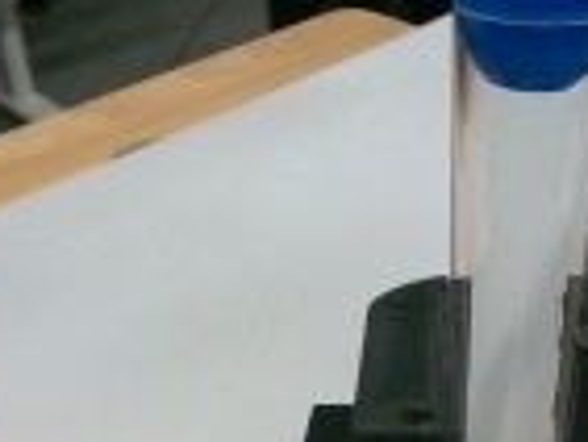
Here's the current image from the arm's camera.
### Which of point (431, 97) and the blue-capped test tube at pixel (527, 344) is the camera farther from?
point (431, 97)

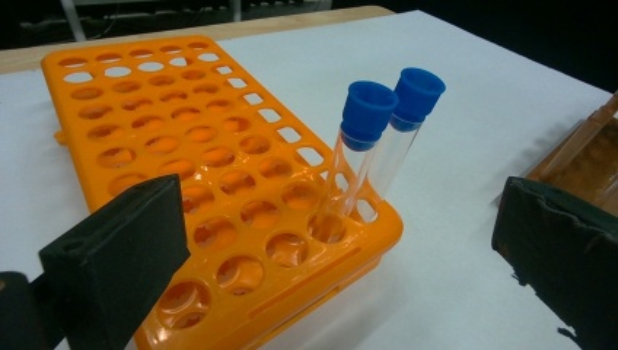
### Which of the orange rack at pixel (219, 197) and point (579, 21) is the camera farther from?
point (579, 21)

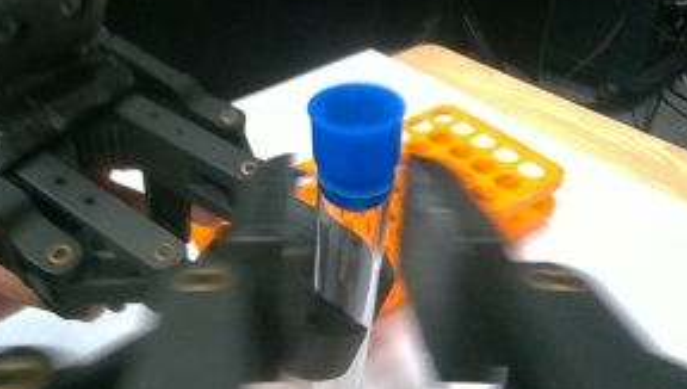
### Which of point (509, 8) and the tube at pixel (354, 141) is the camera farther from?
point (509, 8)

